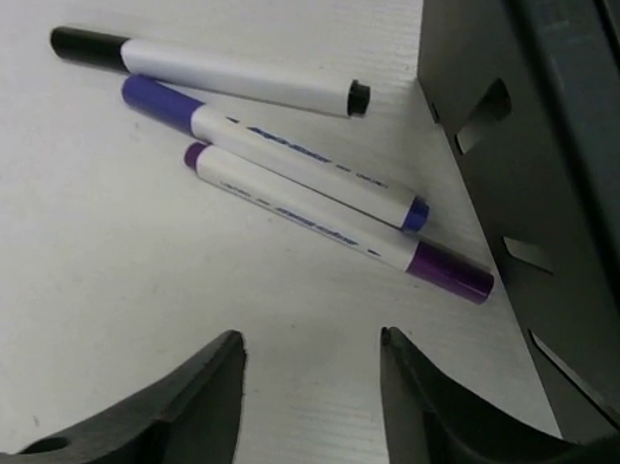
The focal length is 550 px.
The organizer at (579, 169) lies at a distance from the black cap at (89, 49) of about 19.1 centimeters.
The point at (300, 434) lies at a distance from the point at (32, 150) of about 15.6 centimeters.
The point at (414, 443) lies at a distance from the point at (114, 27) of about 19.9 centimeters.
